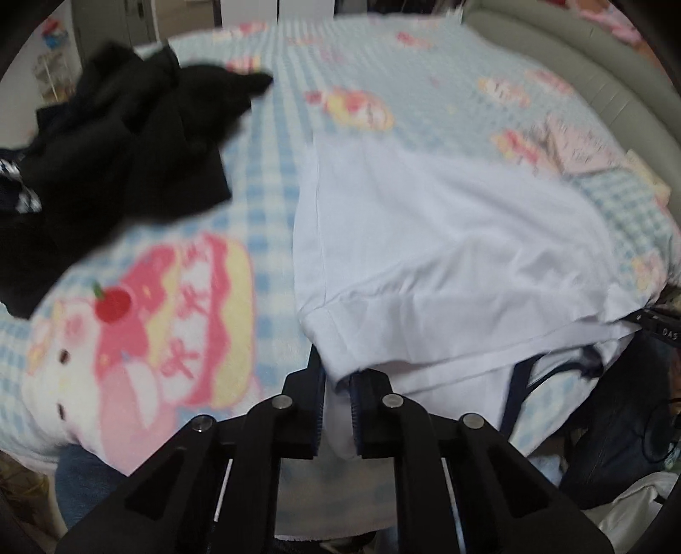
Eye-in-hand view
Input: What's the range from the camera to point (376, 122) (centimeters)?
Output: Somewhere near 28.5 cm.
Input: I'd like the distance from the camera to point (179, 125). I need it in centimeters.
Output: Its depth is about 17.2 cm.
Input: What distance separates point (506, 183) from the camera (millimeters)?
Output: 233 mm.
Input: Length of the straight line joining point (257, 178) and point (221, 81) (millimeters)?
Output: Around 168 mm, point to point.
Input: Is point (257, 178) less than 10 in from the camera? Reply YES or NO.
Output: YES.
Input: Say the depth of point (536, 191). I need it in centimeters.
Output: Around 23.7 cm.
